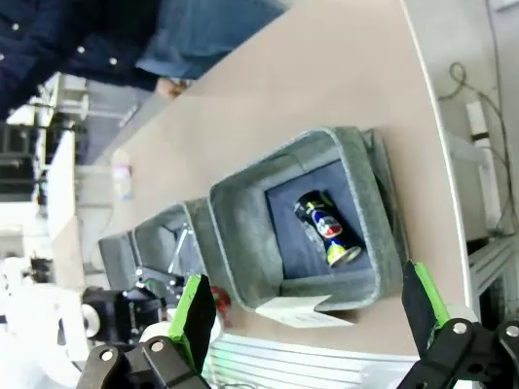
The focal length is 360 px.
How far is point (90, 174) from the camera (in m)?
2.372
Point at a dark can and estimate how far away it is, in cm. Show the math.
Position in the image: (315, 208)
Edges: (306, 194), (350, 261)
Size in the image = sqrt((350 - 306)^2 + (261 - 194)^2) = 80 px
Real size ≈ 11.6 cm
Distance = focal length * real size / size in the image = 360 * 11.6 / 80 = 52.2 cm
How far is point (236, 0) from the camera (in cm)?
83.0
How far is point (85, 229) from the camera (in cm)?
226.6
